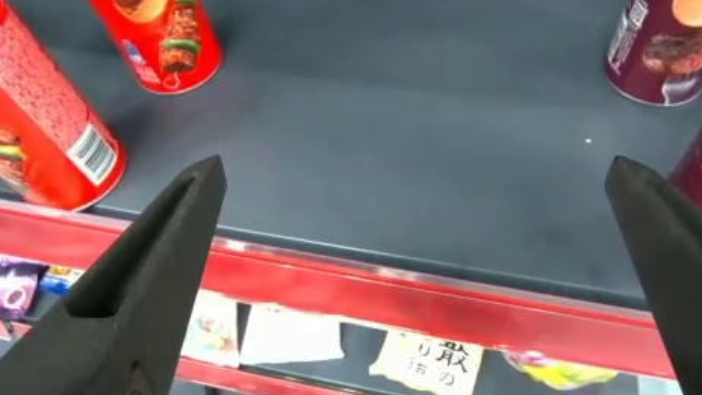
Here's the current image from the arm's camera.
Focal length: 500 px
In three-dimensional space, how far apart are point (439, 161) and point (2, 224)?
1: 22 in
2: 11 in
2: 11 in
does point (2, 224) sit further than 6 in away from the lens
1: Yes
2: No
1: Yes
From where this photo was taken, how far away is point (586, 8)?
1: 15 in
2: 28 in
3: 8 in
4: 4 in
1: 15 in
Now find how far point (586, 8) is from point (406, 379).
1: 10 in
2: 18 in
2: 18 in
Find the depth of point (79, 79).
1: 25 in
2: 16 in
2: 16 in
